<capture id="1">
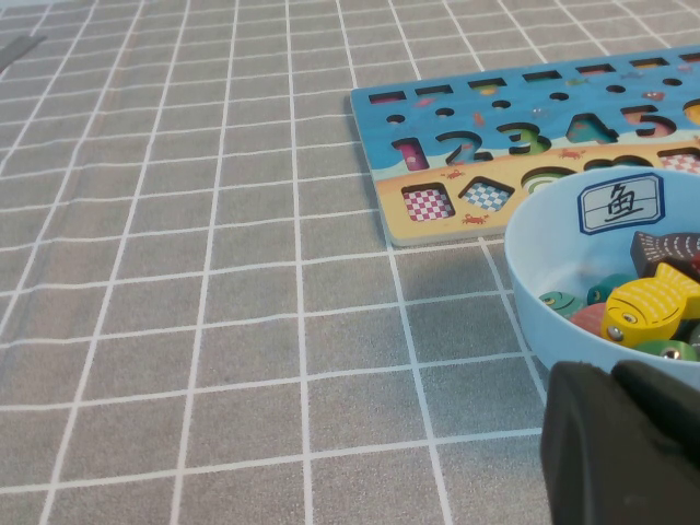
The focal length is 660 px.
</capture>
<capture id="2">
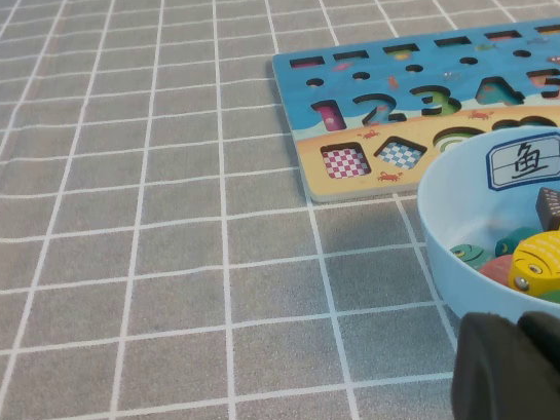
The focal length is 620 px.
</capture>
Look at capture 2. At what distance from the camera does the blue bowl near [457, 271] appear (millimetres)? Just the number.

243

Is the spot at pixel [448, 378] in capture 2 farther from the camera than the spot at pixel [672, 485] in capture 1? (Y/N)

Y

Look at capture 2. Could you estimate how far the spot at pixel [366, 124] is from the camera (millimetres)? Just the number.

400

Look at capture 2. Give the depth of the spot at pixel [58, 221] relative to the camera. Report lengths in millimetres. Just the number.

356

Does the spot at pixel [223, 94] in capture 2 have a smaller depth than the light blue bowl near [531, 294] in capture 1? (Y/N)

N

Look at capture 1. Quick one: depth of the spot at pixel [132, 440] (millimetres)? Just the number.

270

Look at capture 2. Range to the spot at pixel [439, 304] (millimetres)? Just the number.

286

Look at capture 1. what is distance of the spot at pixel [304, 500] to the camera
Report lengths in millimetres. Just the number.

243

